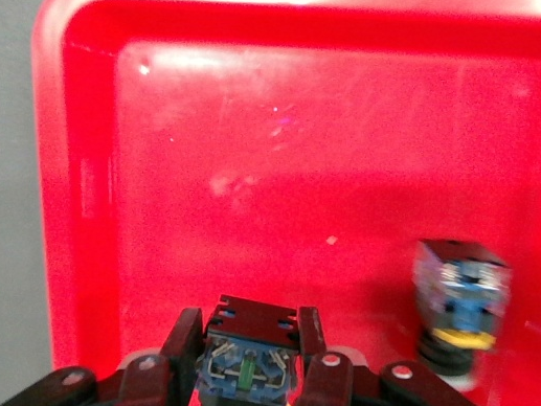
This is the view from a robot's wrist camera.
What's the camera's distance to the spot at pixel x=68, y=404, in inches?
roughly 4.1 inches
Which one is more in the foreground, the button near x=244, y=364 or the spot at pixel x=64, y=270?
the button near x=244, y=364
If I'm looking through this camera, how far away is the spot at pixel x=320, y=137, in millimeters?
roughly 203 millimeters
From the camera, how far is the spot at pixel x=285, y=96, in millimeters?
roughly 199 millimeters
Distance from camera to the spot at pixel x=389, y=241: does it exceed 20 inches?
no
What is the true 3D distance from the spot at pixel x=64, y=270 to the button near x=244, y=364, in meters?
roughly 0.117 meters
